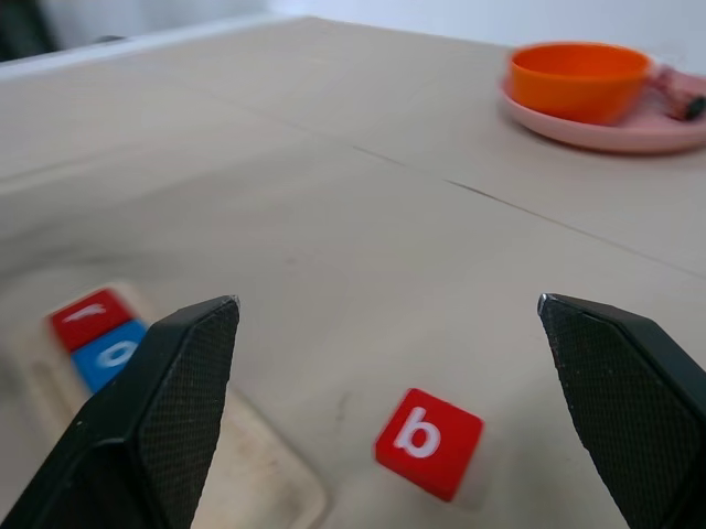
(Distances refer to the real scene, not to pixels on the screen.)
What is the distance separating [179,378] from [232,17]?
0.94 meters

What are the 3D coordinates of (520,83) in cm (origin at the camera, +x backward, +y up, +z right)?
(-34.7, 14.6, 13.9)

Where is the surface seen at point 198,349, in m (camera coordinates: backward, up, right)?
(-0.076, -0.015, -0.026)

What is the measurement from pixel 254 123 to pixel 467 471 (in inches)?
13.83

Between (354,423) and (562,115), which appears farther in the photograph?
(562,115)

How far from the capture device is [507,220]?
256 millimetres

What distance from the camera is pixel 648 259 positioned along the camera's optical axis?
22.0 cm

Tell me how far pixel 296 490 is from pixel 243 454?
24 mm

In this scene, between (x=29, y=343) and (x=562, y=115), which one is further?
(x=562, y=115)

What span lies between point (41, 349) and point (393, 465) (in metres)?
0.17

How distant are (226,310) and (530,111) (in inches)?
12.59

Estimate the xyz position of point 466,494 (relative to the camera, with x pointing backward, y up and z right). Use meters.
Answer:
(-0.138, -0.074, 0.038)

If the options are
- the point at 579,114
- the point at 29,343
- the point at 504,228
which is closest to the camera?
the point at 29,343

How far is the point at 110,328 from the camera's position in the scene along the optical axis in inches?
7.72

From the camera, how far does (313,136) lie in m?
0.37

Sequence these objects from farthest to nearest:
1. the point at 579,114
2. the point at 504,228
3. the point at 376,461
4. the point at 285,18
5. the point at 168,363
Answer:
the point at 285,18 > the point at 579,114 > the point at 504,228 > the point at 376,461 > the point at 168,363

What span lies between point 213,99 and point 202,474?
460 millimetres

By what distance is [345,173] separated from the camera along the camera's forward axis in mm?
315

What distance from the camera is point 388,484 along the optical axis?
14.4cm

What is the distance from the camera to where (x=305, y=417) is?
0.17 meters

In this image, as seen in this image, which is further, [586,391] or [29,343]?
[29,343]

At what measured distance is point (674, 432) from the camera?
0.202ft

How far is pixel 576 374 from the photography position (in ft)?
0.28
